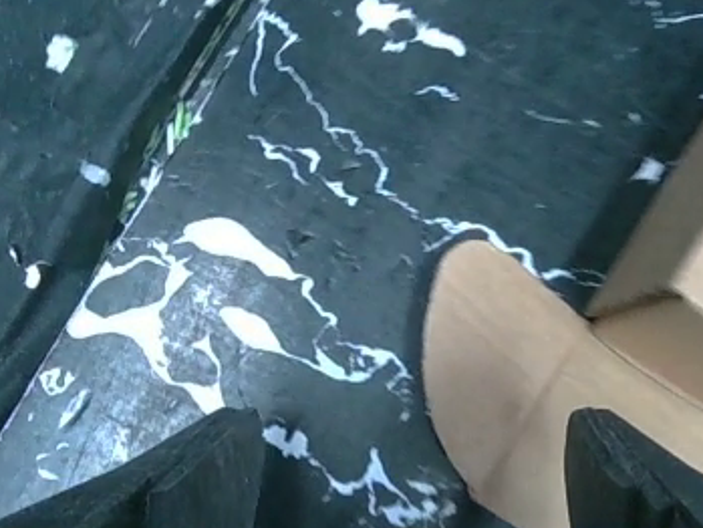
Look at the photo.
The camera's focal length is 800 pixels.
**Question:** Depth estimate for point column 462, row 524, please.
**Answer:** 17.1cm.

**Question:** What's the camera's distance to point column 389, row 158?
**Answer:** 18.5cm.

**Question:** Quick one: depth of point column 19, row 87?
**Answer:** 18.9cm.

